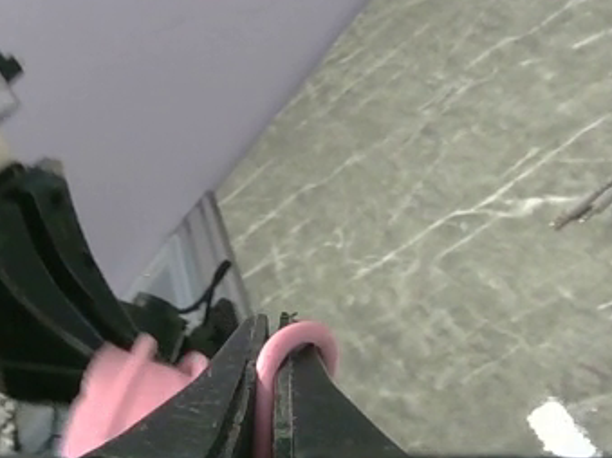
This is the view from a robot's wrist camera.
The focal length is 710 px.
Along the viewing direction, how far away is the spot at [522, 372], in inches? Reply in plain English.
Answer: From where the picture was taken, the spot at [522, 372] is about 17.4 inches away.
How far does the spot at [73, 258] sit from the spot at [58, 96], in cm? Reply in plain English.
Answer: Going straight from the spot at [58, 96] to the spot at [73, 258] covers 51.1 centimetres.
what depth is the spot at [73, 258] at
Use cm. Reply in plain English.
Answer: The range from the camera to the spot at [73, 258] is 31.8 centimetres.
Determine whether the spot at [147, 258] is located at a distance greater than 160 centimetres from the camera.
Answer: no
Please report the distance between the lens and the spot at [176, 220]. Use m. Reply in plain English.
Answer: Relative to the camera, the spot at [176, 220] sits at a depth of 0.903 metres.
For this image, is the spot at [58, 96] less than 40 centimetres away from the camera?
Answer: no
